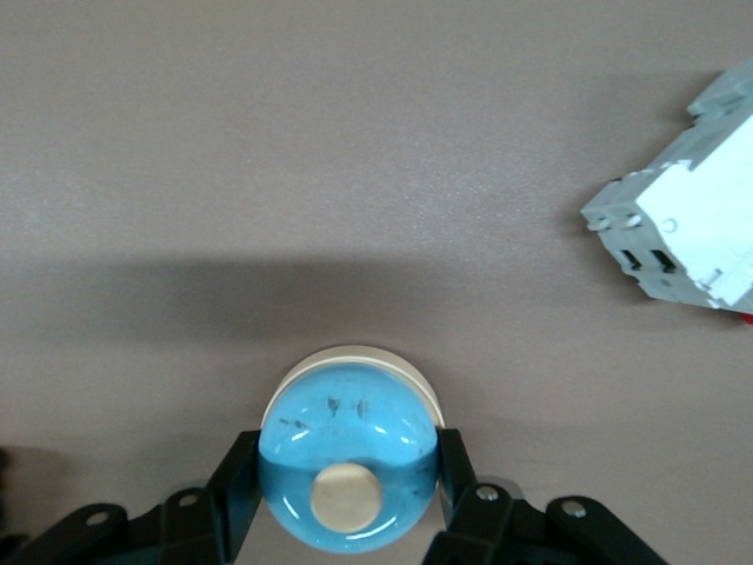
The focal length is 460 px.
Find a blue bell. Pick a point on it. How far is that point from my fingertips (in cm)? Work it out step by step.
Where the fingertips would meet: pixel (349, 450), depth ≈ 16.4 cm
Blue bell: pixel (348, 465), depth ≈ 12.5 cm
Forward = object depth − fingertip depth = 12.5 − 16.4 = -3.9 cm
Right of the fingertips ≈ 0.2 cm
Down from the fingertips ≈ -1.0 cm
Total distance = √(forward² + right² + down²) = √((-3.9)² + 0.2² + (-1.0)²) = 4.0 cm
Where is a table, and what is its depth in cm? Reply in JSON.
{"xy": [353, 141], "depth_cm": 15.7}
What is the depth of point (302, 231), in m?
0.16
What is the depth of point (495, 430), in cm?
16.7
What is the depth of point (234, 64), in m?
0.15
